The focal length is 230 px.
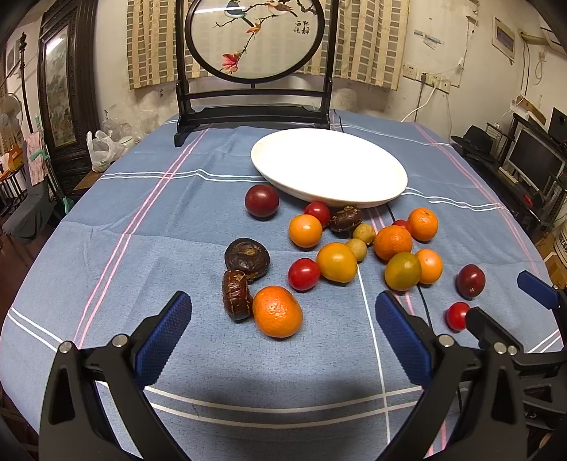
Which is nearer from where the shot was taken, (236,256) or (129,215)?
(236,256)

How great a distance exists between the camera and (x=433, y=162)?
18.12 inches

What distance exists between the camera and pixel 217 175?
1.140 ft

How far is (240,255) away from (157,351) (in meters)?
0.144

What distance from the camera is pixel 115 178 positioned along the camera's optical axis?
13.14 inches

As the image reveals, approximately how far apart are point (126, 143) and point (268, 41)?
1.134m

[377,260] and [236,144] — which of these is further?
[236,144]

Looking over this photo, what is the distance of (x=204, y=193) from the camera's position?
1.018 feet

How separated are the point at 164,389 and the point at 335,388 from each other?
13.8 cm

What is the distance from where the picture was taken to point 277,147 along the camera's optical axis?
1.297ft

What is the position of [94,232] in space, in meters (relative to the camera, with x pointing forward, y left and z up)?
(0.241, 0.275, -0.003)

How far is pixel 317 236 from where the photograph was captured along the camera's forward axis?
237 millimetres

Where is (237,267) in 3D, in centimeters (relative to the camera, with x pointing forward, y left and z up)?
(20.2, 4.3, -3.4)

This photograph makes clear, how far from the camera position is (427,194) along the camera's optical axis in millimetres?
349

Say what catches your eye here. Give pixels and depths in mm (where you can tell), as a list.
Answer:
- monitor (534, 160)
- dark-framed round screen (255, 34)
- white plastic bag (102, 151): 840 mm
- plate (328, 166): 379 mm

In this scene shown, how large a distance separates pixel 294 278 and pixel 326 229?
0.319ft

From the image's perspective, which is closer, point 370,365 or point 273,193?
point 370,365

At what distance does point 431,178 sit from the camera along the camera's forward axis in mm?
397
